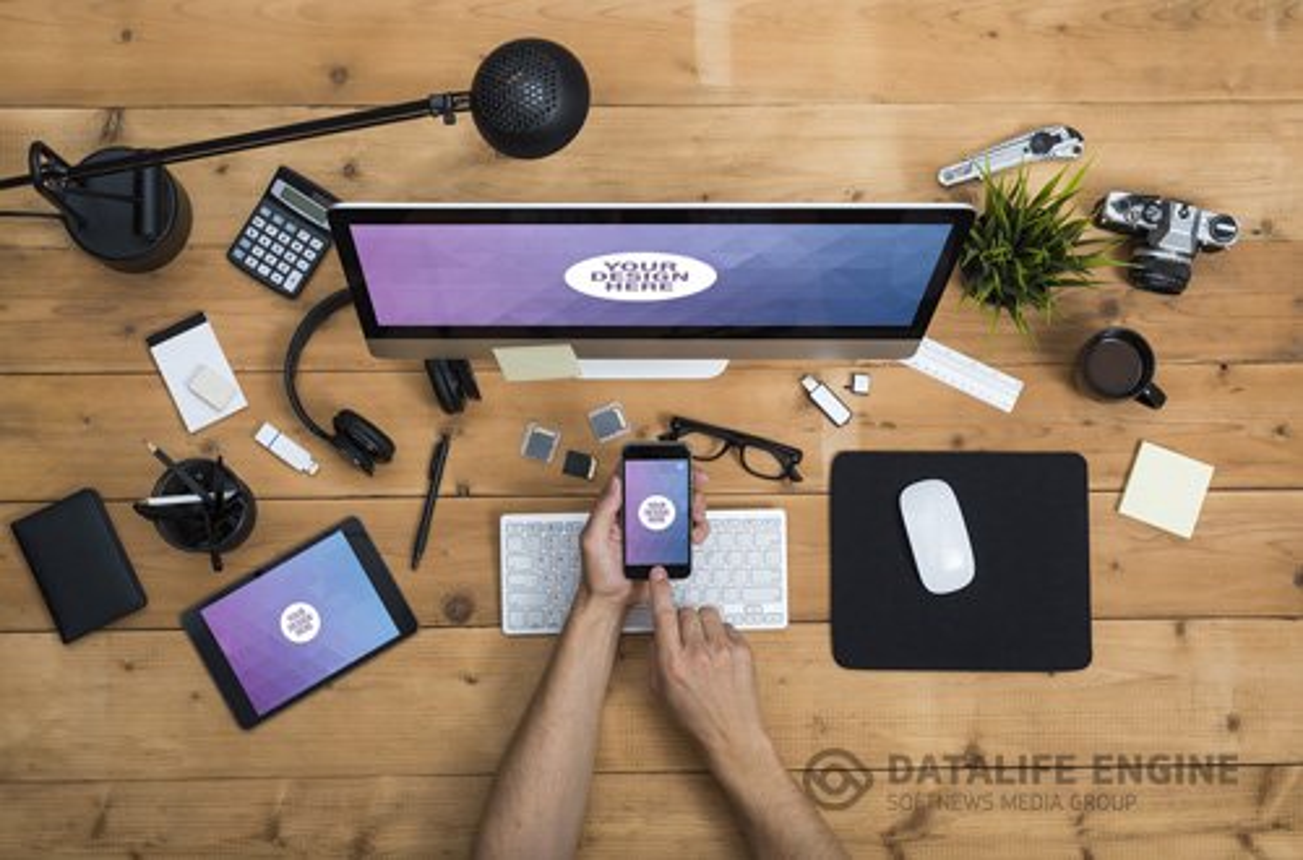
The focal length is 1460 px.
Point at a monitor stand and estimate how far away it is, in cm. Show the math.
Pixel: (650, 368)
Edges: (579, 371), (728, 363)
Size in pixels = sqrt((728 - 579)^2 + (371 - 363)^2) = 149 px
Actual size ≈ 14.6 cm
Distance from the camera = focal length * actual size / size in pixels = 1460 * 14.6 / 149 = 143.1 cm
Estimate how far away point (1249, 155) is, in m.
1.491
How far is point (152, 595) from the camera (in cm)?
142.1
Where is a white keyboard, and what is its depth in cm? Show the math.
Pixel: (712, 582)
Edges: (501, 572), (785, 569)
Size in pixels = sqrt((785 - 501)^2 + (572 - 569)^2) = 284 px
Actual size ≈ 27.9 cm
Distance from the camera = focal length * actual size / size in pixels = 1460 * 27.9 / 284 = 143.4 cm
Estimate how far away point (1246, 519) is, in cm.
144.9
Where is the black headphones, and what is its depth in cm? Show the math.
Pixel: (353, 423)
Edges: (285, 371), (462, 410)
Size in pixels = sqrt((462 - 285)^2 + (410 - 371)^2) = 181 px
Actual size ≈ 17.5 cm
Distance from the camera = focal length * actual size / size in pixels = 1460 * 17.5 / 181 = 141.2 cm
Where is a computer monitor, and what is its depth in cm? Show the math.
Pixel: (644, 277)
Edges: (347, 277), (947, 277)
Size in pixels = 947 - 347 = 600 px
Actual size ≈ 51.9 cm
Distance from the camera = focal length * actual size / size in pixels = 1460 * 51.9 / 600 = 126.3 cm
